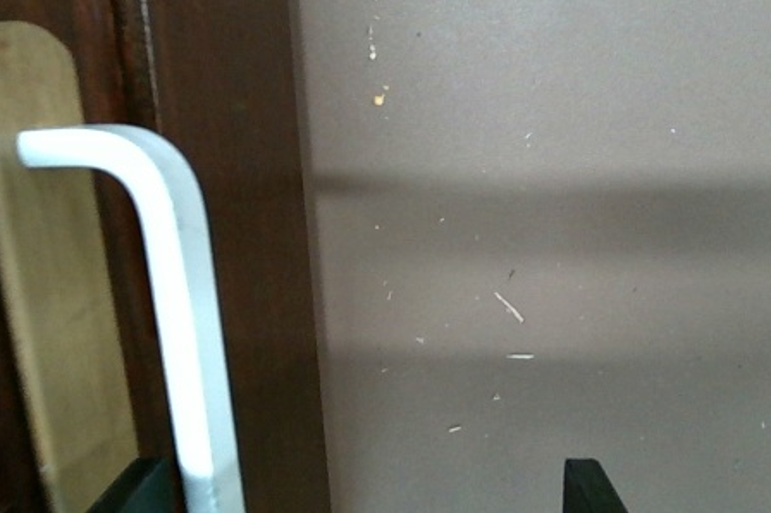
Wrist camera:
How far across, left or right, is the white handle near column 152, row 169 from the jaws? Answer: left 4.0 centimetres
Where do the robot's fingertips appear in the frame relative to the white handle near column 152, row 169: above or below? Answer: below
